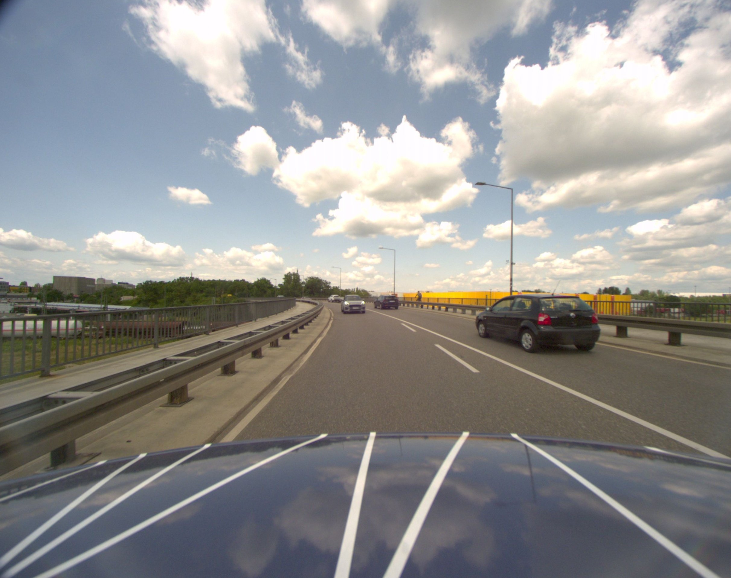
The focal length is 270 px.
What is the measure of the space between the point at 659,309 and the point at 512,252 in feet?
30.9

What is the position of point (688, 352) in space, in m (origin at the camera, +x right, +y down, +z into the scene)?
(7.66, 1.51, 6.26)

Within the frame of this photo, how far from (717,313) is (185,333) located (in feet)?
50.8

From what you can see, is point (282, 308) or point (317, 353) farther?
point (282, 308)

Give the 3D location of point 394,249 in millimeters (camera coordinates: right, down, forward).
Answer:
(4634, -6160, 43531)

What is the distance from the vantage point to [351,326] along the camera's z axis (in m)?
14.4

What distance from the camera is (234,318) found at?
1143 cm

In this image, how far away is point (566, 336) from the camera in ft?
17.5

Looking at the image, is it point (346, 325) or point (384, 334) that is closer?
point (384, 334)

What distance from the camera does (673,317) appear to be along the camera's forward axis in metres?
8.71

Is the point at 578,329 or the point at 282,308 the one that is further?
the point at 282,308

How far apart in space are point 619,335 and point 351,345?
6.70 metres

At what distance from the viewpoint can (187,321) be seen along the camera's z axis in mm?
8266

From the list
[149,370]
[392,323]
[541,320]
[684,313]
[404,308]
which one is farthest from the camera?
[404,308]

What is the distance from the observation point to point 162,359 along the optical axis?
654 centimetres

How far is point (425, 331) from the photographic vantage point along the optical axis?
1187cm

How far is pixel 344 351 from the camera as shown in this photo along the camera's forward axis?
8.28 meters

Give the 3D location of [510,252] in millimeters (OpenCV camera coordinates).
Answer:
(9633, -2398, 18009)

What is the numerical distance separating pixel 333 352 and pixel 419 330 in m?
5.16

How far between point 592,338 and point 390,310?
69.5 ft

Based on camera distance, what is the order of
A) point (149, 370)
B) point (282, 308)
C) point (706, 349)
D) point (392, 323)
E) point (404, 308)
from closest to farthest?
point (149, 370) → point (706, 349) → point (392, 323) → point (282, 308) → point (404, 308)

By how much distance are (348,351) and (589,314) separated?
6.25m

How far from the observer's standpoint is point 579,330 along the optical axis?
5.20 m
